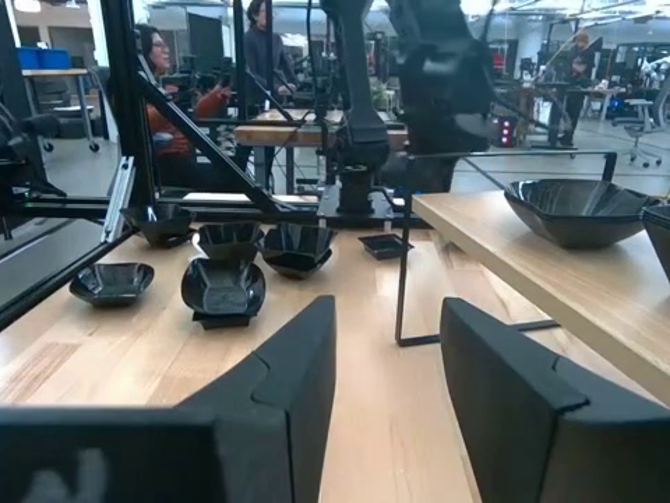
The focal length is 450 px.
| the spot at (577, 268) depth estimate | 25.5 cm |
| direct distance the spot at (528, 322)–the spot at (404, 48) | 33.4 cm |
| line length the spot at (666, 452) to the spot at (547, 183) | 31.8 cm |
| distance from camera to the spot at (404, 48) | 50.8 cm |
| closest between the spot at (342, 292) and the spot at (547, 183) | the spot at (547, 183) |
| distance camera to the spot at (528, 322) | 48.9 cm |
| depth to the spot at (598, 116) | 422.5 cm |
